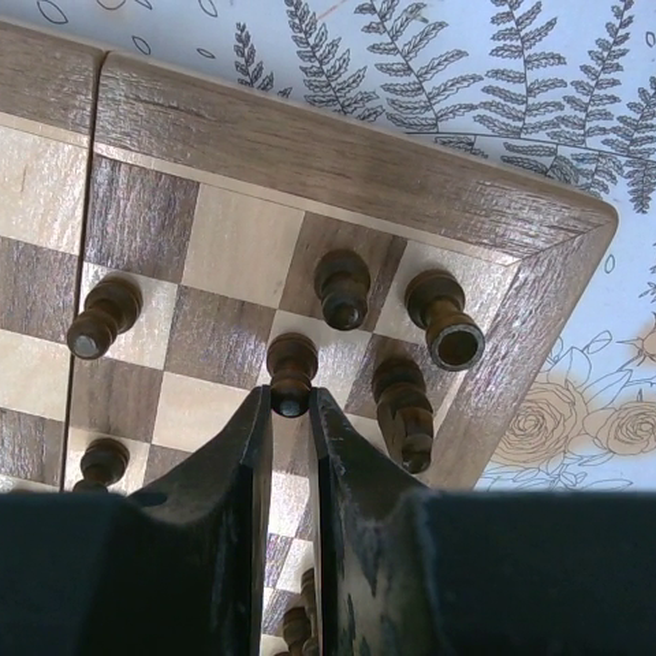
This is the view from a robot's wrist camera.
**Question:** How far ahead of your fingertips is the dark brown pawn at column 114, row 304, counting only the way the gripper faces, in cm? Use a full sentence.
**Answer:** The approach depth from the fingertips to the dark brown pawn at column 114, row 304 is about 2.0 cm.

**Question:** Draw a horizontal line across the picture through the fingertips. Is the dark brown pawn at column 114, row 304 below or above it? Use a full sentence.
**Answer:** In the picture, the dark brown pawn at column 114, row 304 is above the fingertips.

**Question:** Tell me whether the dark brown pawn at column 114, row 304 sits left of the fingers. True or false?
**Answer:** True

